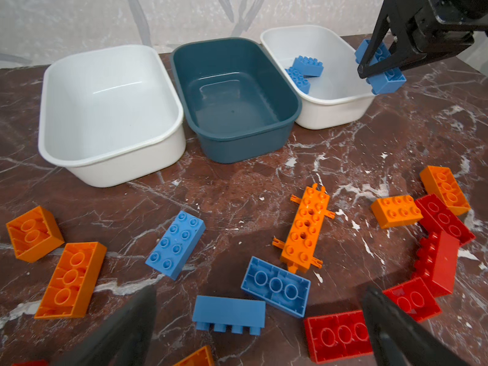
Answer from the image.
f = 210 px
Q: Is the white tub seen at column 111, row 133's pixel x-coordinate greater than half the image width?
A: No
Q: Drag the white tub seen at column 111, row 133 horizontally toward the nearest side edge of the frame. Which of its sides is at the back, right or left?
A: Right
